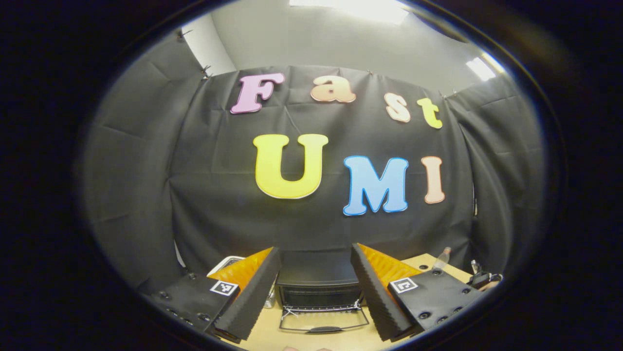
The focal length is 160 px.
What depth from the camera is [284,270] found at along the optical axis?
1.413ft

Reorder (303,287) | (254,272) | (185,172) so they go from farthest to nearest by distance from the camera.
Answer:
(185,172)
(303,287)
(254,272)

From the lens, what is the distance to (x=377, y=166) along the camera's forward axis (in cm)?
72.7

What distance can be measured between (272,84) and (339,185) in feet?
2.509

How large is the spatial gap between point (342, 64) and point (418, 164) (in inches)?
38.13

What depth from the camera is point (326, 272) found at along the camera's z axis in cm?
42.5

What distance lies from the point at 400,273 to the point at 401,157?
31.80 inches

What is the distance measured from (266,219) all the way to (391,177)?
649 mm

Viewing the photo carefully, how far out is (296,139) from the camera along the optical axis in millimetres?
720

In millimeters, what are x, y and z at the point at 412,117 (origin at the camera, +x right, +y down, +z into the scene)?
(633, -444, 749)

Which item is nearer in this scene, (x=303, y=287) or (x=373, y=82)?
(x=303, y=287)

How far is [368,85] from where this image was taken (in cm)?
75.1

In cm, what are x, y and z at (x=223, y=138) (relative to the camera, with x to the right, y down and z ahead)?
(-45.9, -24.5, 68.9)

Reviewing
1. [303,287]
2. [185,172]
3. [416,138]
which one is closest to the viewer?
[303,287]

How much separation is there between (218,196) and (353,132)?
29.62 inches

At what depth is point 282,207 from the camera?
68.1 centimetres

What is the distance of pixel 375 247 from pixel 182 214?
1.058 meters

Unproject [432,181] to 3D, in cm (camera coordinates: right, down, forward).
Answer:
(71.1, 1.2, 71.5)

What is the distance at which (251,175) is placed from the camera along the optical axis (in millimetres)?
681

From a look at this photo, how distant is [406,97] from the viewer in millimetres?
757

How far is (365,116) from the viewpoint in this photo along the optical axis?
0.736 m

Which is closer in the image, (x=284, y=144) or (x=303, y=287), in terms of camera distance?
(x=303, y=287)
